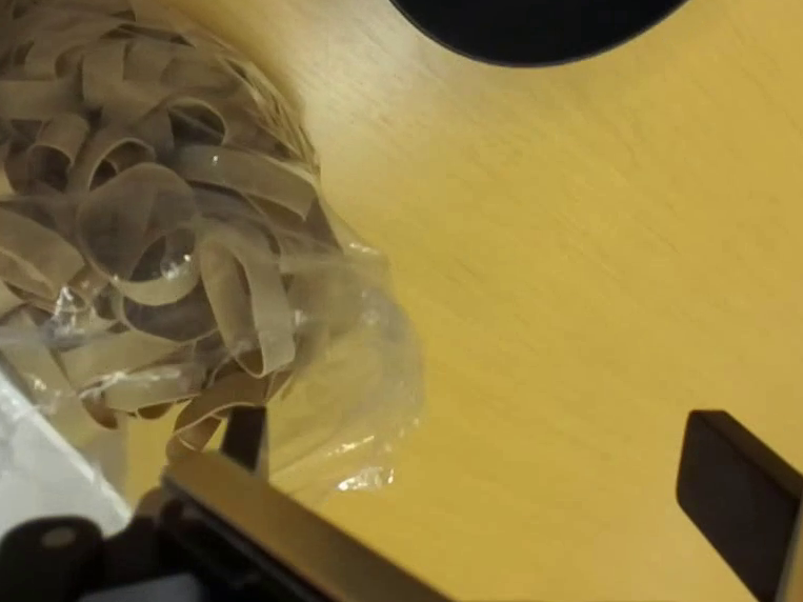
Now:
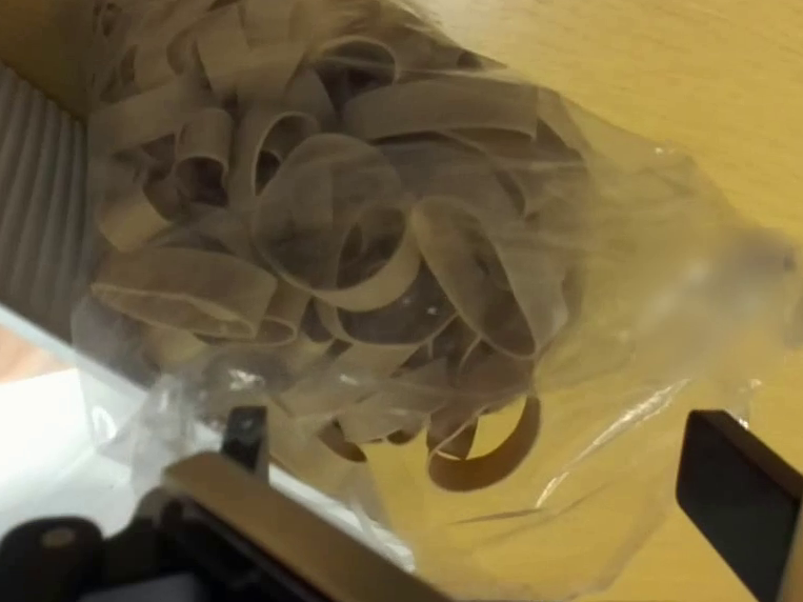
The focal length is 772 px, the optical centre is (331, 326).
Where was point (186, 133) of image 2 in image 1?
[50, 125]
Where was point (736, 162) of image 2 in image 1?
[503, 296]
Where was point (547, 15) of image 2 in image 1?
[387, 132]
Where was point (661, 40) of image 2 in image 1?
[468, 183]
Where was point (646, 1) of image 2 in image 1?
[464, 150]
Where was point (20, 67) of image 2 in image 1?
out of view
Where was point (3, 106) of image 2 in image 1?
out of view
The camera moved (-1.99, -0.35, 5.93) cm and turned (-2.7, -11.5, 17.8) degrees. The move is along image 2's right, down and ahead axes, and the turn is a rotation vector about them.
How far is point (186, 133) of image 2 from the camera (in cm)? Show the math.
In image 1: (50, 125)
Lens distortion: small
With the camera's turn undone = (50, 125) rotated by (2.7, 11.5, -17.8) degrees = (161, 167)
Shift in y = 167 - 133 = 34 px
Pixels from centre = 167 - 326 = -159 px
Depth = (focal length × move down - pixels from centre × move ahead) / shift = (772 × (-0.35) - (-159) × 5.93) / 34 = (-270.2 - (-942.87)) / 34 = 672.67 / 34 = 19.8 cm
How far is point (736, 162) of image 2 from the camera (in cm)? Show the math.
In image 1: (503, 296)
Lens distortion: small
With the camera's turn undone = (503, 296) rotated by (2.7, 11.5, -17.8) degrees = (649, 177)
Shift in x = 649 - 736 = -87 px
Pixels from centre = 649 - 331 = 318 px
Depth = (focal length × move right - pixels from centre × move ahead) / shift = (772 × (-1.99) - 318 × 5.93) / (-87) = (-1536.28 - 1885.74) / (-87) = -3422.02 / (-87) = 39.3 cm
